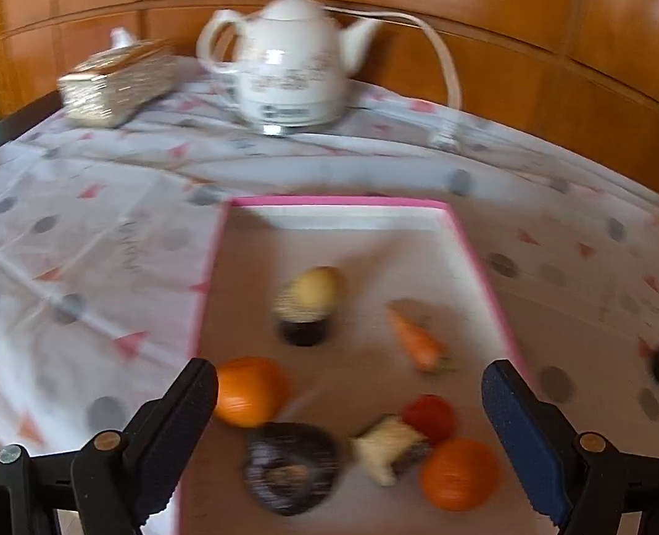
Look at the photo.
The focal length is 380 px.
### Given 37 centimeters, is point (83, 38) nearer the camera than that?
Nope

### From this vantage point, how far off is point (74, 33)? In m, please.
Around 0.644 meters

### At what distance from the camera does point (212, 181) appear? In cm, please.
Around 36.6 centimeters

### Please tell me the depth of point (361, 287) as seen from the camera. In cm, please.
Around 27.5 centimeters

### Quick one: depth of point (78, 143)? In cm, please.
Around 43.1 centimeters

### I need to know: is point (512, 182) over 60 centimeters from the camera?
Nope

